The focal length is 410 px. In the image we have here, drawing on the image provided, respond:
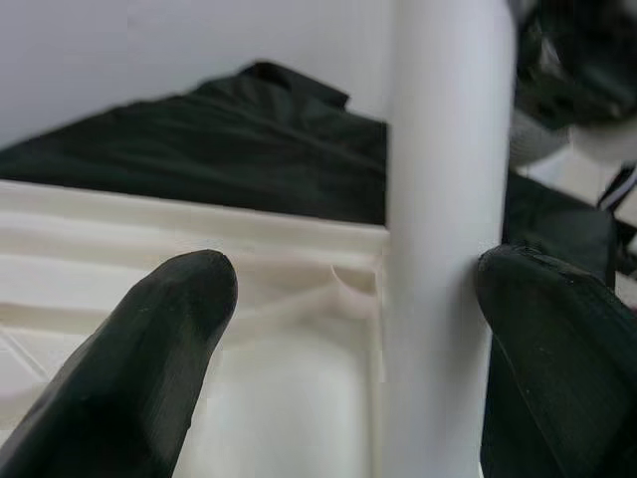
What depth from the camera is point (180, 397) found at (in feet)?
0.221

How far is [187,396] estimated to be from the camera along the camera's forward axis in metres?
0.070

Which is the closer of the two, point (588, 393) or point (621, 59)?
point (588, 393)

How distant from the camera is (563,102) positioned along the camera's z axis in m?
0.126

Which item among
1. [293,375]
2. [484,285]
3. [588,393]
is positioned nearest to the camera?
[588,393]

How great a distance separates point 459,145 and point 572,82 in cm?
5.2

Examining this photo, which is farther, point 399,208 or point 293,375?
point 293,375

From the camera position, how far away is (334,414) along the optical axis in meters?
0.225

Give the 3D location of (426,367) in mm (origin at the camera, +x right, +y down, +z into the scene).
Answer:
(25, 31, 97)

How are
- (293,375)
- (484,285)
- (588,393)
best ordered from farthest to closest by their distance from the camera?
(293,375), (484,285), (588,393)

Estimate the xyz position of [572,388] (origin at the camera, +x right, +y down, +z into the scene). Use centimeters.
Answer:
(4.0, 2.4, 6.5)

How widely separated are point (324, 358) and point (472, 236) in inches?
6.83

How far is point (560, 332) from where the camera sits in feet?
0.221

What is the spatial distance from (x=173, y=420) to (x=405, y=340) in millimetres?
57

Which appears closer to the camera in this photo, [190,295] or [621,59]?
[190,295]

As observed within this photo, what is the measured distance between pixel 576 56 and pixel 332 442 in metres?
0.200

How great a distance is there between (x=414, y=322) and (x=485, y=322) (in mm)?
17

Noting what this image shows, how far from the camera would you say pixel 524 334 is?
0.078 metres

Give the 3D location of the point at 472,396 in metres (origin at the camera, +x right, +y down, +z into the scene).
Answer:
(0.037, 0.039, 0.099)

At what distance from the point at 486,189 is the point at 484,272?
22 mm

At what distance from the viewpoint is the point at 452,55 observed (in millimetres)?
93

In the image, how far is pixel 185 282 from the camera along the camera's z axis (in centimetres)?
7.6

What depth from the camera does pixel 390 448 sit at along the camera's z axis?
108 mm
